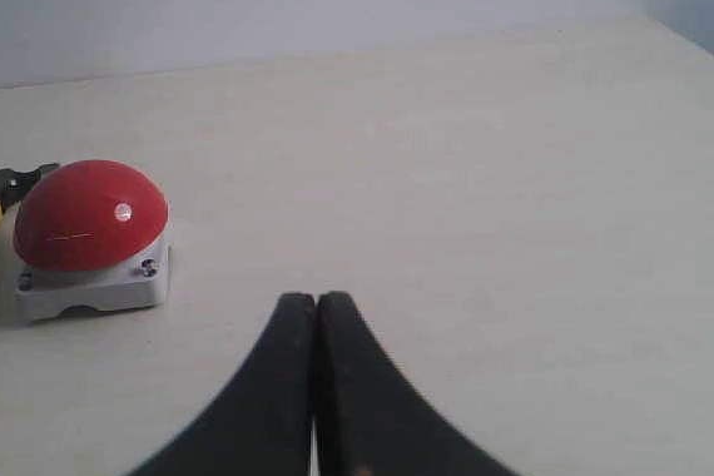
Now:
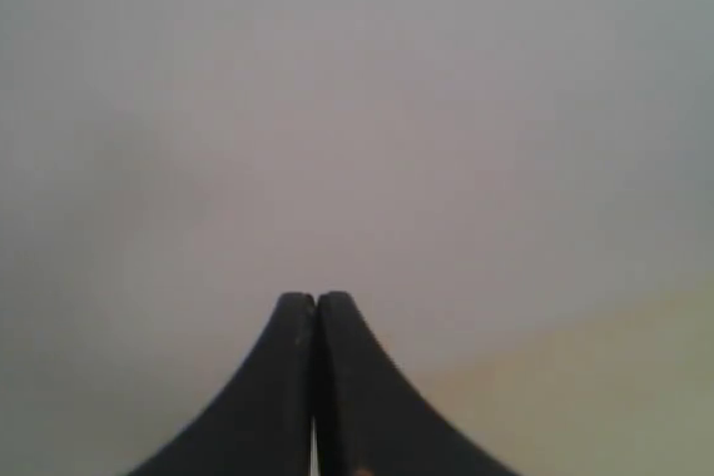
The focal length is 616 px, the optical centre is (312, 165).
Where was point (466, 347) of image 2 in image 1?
[331, 23]
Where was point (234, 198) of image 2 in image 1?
out of view
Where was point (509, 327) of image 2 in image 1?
[377, 14]
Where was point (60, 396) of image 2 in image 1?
out of view
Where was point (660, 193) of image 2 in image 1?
out of view
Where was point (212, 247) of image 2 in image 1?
out of view
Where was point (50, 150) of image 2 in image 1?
out of view
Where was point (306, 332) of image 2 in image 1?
on the gripper
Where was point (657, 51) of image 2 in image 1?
out of view
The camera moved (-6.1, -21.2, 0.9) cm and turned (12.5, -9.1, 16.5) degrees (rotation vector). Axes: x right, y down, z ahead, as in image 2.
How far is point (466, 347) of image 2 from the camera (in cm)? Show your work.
Same point in image 1: (331, 23)
Lens distortion: small
Without the rotation = (331, 23) rotated by (-12.5, 9.1, -16.5) degrees = (406, 144)
Parallax in y = 144 - 347 = -203 px
Pixels from centre = 144 - 165 = -21 px
Depth = (focal length * move down - pixels from centre * move ahead) / parallax = (616 * (-21.2) - (-21) * 0.9) / (-203) = (-13059.2 - (-18.9)) / (-203) = -13040.3 / (-203) = 64.2 cm
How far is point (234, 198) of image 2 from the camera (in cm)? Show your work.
Same point in image 1: out of view, so can't triangulate
Depth ≈ 56.7 cm
